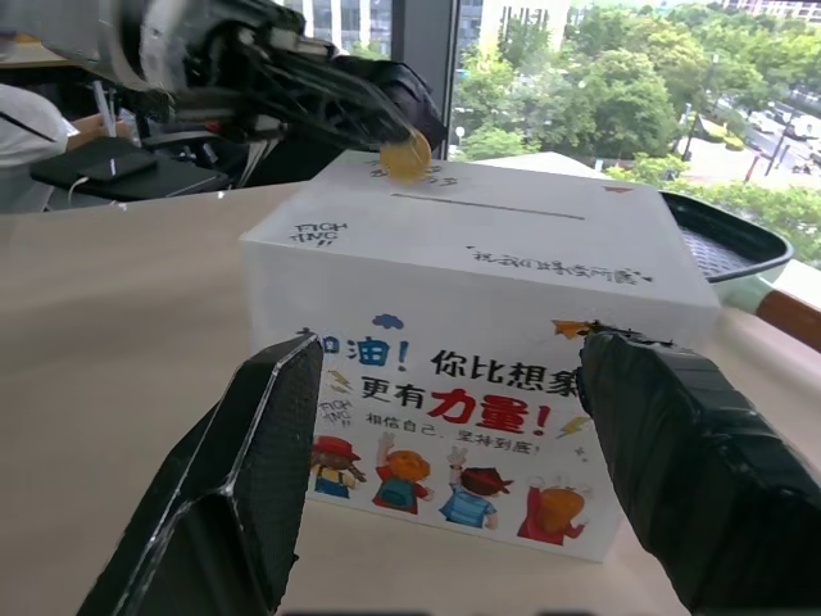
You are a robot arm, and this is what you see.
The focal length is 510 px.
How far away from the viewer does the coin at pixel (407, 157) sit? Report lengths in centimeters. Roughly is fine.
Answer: 24 centimeters.
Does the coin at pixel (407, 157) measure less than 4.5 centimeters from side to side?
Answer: Yes.
